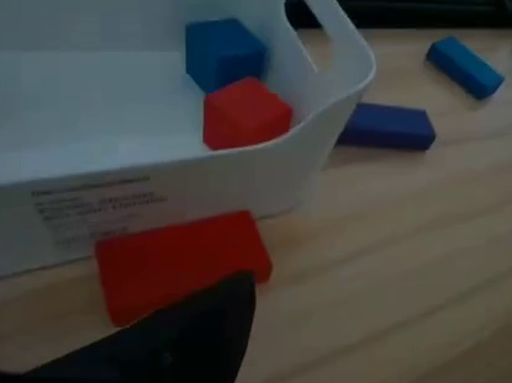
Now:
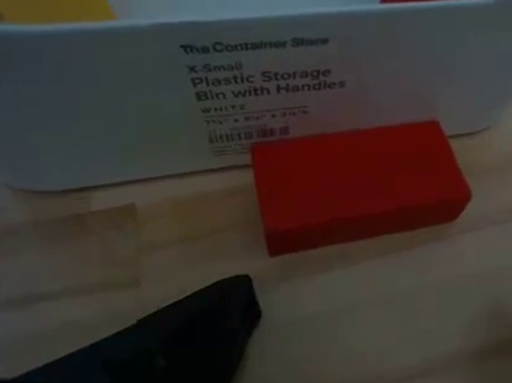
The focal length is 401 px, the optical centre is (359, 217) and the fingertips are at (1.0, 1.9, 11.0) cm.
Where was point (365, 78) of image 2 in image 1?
[182, 193]
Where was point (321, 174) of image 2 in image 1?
[154, 260]
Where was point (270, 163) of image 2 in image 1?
[112, 256]
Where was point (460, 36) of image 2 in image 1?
[246, 165]
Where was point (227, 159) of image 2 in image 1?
[75, 253]
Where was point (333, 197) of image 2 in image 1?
[164, 277]
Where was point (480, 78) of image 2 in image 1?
[270, 183]
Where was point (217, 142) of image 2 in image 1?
[65, 243]
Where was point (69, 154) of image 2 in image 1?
out of view
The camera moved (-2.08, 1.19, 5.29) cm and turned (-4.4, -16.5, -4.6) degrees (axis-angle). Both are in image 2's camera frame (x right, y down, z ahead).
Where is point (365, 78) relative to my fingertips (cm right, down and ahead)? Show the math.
In image 1: (182, 193)
Lens distortion: small
Without the rotation = (182, 193) rotated by (4.4, 16.5, 4.6) degrees = (310, 156)
Shift in y = 156 - 78 = 78 px
Pixels from centre = 156 - 217 = -61 px
Depth = (focal length * move down - pixels from centre * move ahead) / shift = (401 * 1.19 - (-61) * 5.29) / 78 = (477.19 - (-322.69)) / 78 = 799.88 / 78 = 10.3 cm
Right of the camera = (x - centre x) * depth / focal length = (365 - 359) * 10.3 / 401 = 0.2 cm
Down from the camera = (y - centre y) * depth / focal length = (78 - 217) * 10.3 / 401 = -3.6 cm
From the fingertips = (right, down, depth) - fingertips = (0.2, -3.6, 10.3) - (1.0, 1.9, 11.0) = (-0.8, -5.5, -0.7) cm
Between the fingers? no
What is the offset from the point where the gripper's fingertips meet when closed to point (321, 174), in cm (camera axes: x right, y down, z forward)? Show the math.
In image 1: (154, 260)
Lens distortion: small
Without the rotation = (154, 260) rotated by (4.4, 16.5, 4.6) degrees = (283, 216)
Shift in y = 216 - 174 = 42 px
Pixels from centre = 216 - 217 = -1 px
Depth = (focal length * move down - pixels from centre * move ahead) / shift = (401 * 1.19 - (-1) * 5.29) / 42 = (477.19 - (-5.29)) / 42 = 482.48 / 42 = 11.5 cm
Right of the camera = (x - centre x) * depth / focal length = (321 - 359) * 11.5 / 401 = -1.1 cm
Down from the camera = (y - centre y) * depth / focal length = (174 - 217) * 11.5 / 401 = -1.2 cm
From the fingertips = (right, down, depth) - fingertips = (-1.1, -1.2, 11.5) - (1.0, 1.9, 11.0) = (-2.1, -3.1, 0.5) cm
Between the fingers? no
